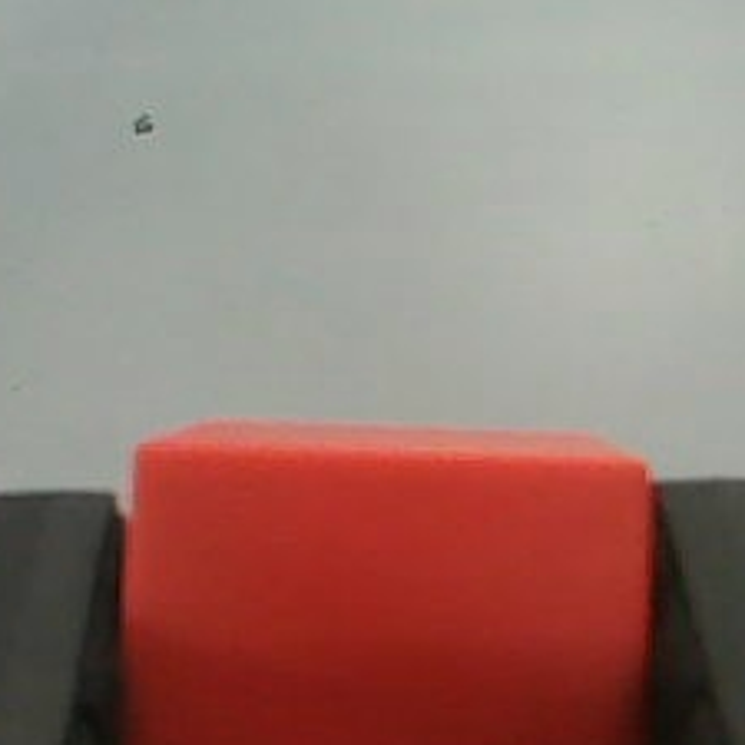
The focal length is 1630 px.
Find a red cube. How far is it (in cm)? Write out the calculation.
Location: (385, 703)
Opposite edges: (122, 702), (645, 719)
Apparent size = √((645 - 122)² + (719 - 702)²) = 523 px
True size ≈ 3.5 cm
Distance from the camera = focal length · true size / apparent size = 1630 · 3.5 / 523 = 10.9 cm
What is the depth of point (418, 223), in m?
1.615
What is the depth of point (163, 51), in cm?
194.8
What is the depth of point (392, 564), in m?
0.109
